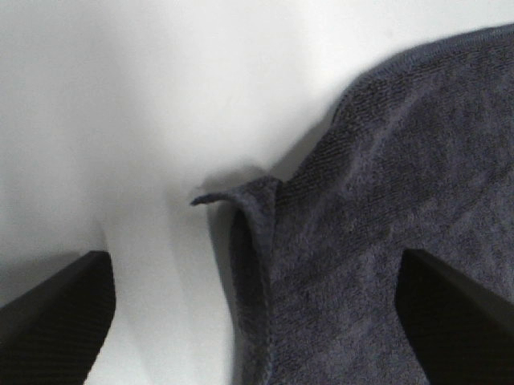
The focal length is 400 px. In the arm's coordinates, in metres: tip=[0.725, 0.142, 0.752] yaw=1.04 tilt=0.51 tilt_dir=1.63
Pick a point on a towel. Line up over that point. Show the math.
Towel: at (258, 208)
Spot straight below the gripper: (226, 257)
Error right in the image ≈ 0.006 m
Error up in the image ≈ 0.020 m
Image right, in the arm's axes = (cos(yaw), sin(yaw)) = (cos(1.04), sin(1.04)) = (0.506, 0.862)
Image up, in the arm's axes = (-sin(yaw), cos(yaw)) = (-0.862, 0.506)
Move = error right × image right + error up × image up = 0.006 × (0.506, 0.862) + 0.020 × (-0.862, 0.506) = (-0.014, 0.015) m
Goal = tip + move = (0.725, 0.142) + (-0.014, 0.015) = (0.711, 0.157) m
Length of the move = √((-0.014)² + 0.015²) = 0.021 m
Lined up to begin with (within 0.02 m)? 0.021 ≥ 0.02, so no
